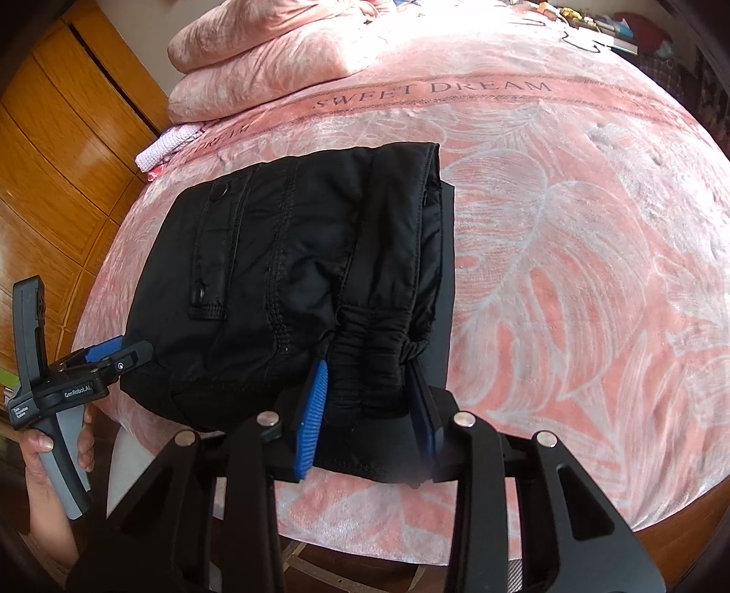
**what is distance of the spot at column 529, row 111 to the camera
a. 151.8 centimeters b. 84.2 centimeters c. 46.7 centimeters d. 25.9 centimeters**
d.

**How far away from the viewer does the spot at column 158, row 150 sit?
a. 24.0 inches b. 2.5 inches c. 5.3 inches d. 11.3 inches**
a.

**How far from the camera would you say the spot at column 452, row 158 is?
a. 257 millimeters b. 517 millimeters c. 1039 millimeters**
a.

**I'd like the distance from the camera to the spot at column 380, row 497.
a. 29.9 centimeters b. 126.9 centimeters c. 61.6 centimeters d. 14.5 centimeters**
d.

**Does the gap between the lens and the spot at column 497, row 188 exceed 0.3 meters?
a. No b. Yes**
a.

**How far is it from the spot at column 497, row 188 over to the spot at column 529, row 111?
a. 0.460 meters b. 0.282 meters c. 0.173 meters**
c.

